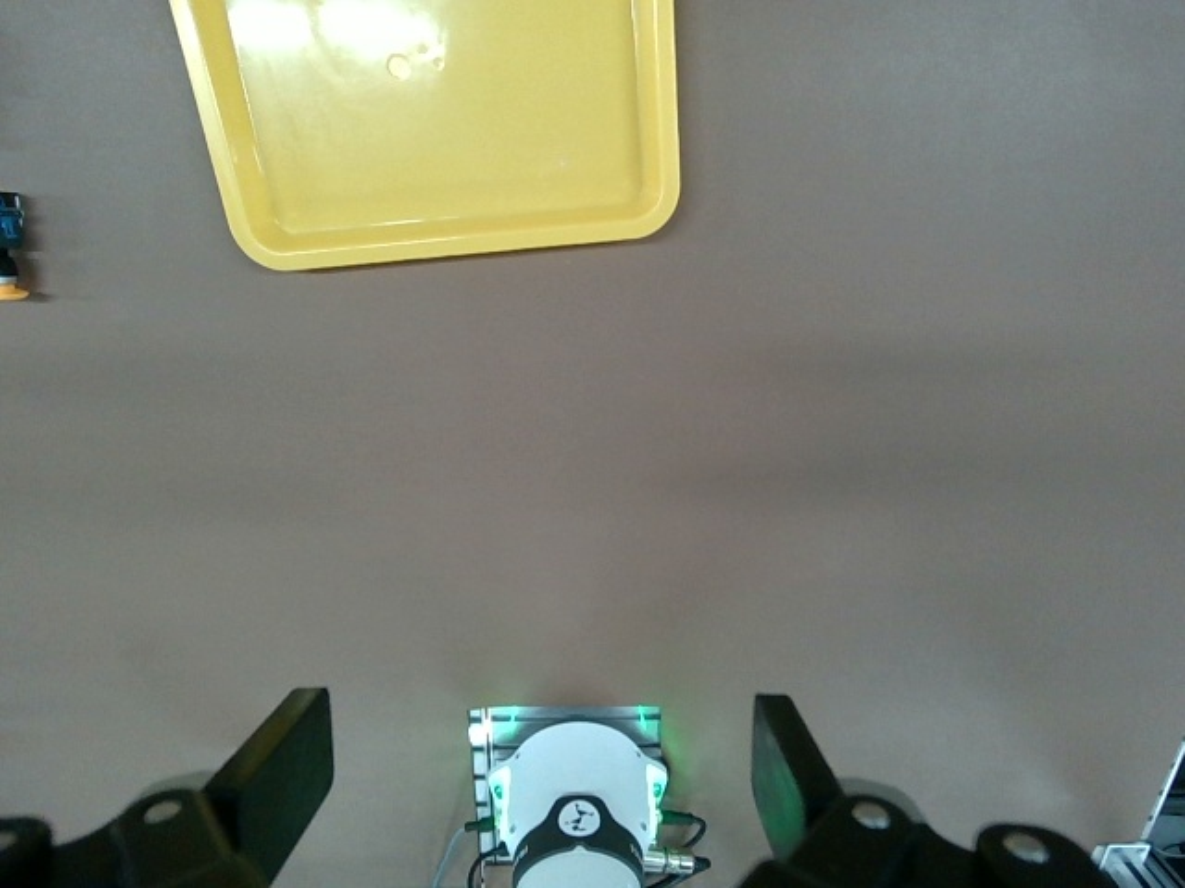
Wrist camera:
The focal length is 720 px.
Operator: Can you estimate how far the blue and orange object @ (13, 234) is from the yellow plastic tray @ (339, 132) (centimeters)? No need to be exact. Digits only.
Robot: 26
